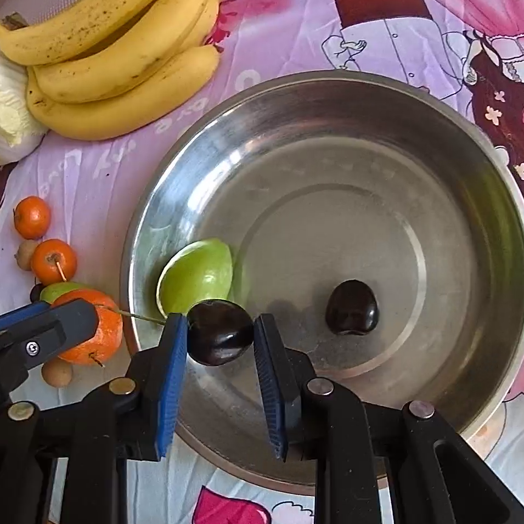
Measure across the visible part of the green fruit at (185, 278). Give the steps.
True size ≈ 4.6 cm
Endpoints: (156, 290), (232, 261)
Size in the image = sqrt((232 - 156)^2 + (290 - 261)^2) = 81 px
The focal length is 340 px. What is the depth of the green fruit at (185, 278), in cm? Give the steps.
Depth = focal length * true size / size in the image = 340 * 4.6 / 81 = 19.3 cm
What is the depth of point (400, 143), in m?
0.177
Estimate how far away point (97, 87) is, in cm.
22.2
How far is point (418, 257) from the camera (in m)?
0.168
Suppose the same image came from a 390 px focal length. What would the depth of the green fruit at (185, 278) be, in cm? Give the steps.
Depth = focal length * true size / size in the image = 390 * 4.6 / 81 = 22.1 cm
